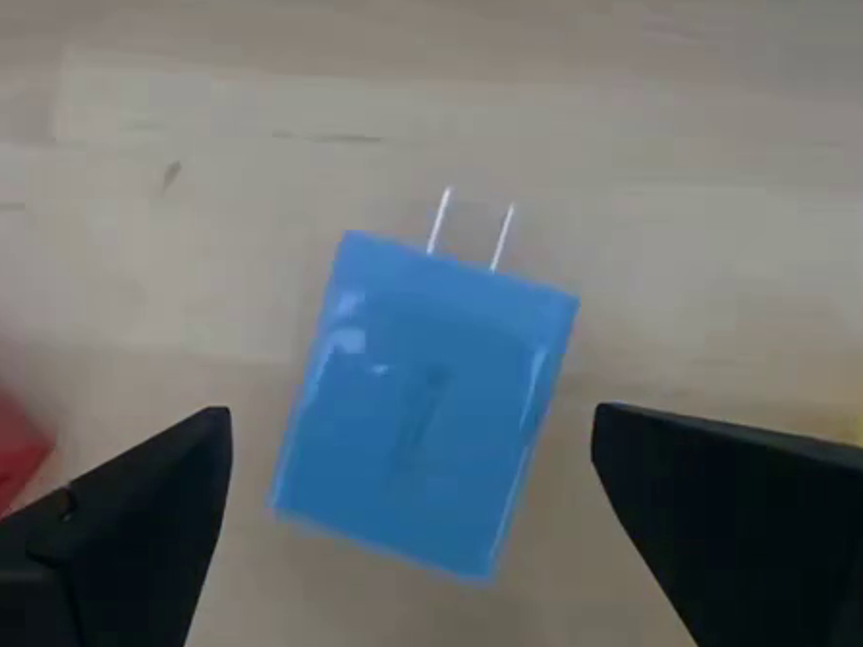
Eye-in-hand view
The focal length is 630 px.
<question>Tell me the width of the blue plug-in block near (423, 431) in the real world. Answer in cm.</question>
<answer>4.2 cm</answer>
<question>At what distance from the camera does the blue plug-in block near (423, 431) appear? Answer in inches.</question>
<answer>The camera is 4.3 in from the blue plug-in block near (423, 431).</answer>
